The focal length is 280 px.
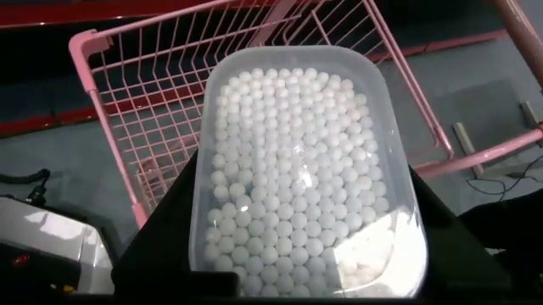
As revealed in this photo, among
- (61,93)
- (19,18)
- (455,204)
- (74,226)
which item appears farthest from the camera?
(455,204)

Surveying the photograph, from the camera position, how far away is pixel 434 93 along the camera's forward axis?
160.0 centimetres

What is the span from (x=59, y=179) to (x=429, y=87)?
6.051 feet

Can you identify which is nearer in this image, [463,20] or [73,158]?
[73,158]

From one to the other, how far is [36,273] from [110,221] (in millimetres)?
334

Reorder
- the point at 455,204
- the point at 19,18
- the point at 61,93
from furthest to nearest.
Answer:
1. the point at 455,204
2. the point at 61,93
3. the point at 19,18

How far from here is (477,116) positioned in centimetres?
165.9

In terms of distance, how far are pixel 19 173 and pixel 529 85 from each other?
2.84 meters

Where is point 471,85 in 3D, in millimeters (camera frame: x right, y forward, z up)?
(1263, 1704, 422)

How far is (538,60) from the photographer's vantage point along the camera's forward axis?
1.256ft

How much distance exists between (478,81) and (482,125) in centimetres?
29.8

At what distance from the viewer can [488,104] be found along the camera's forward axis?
171.1 centimetres

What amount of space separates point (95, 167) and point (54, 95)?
0.28m

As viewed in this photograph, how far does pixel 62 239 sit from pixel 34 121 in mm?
463

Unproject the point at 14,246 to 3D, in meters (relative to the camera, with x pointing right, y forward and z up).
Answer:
(-0.619, 0.687, -0.231)

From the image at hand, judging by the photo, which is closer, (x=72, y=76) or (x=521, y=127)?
(x=72, y=76)

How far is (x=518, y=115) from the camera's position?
69.96 inches

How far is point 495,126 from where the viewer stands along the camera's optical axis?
168.5 cm

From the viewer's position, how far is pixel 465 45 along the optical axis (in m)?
1.76

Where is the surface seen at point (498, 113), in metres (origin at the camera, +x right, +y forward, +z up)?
(1.447, 1.722, 0.251)

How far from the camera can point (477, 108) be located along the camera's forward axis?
5.490 ft

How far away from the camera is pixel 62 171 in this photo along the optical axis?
99.8 centimetres

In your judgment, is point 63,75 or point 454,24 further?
point 454,24
